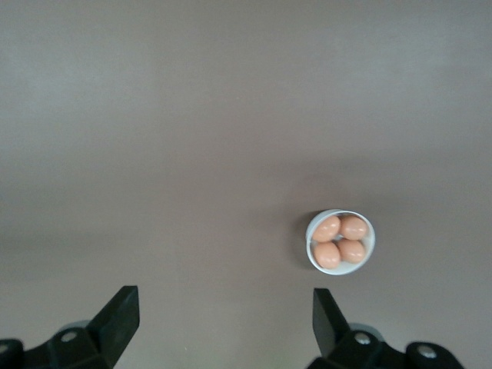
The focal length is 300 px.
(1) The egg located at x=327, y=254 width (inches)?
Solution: 1.7 in
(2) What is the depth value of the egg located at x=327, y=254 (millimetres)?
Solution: 506 mm
